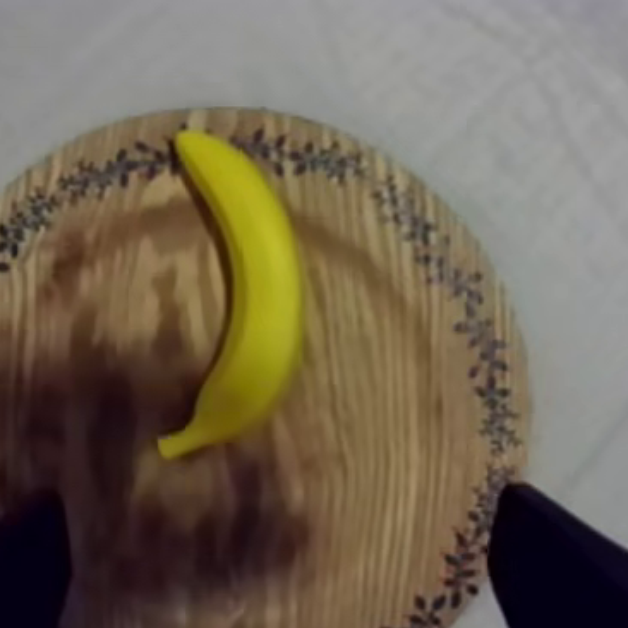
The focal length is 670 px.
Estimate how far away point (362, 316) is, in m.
0.331
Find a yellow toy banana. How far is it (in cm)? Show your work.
Pixel: (249, 301)
Edges: (228, 440), (244, 155)
Size in pixels = sqrt((244 - 228)^2 + (440 - 155)^2) = 285 px
Physical size ≈ 13.9 cm
Distance from the camera = focal length * physical size / size in pixels = 670 * 13.9 / 285 = 32.7 cm
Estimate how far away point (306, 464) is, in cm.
32.2
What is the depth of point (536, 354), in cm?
34.3
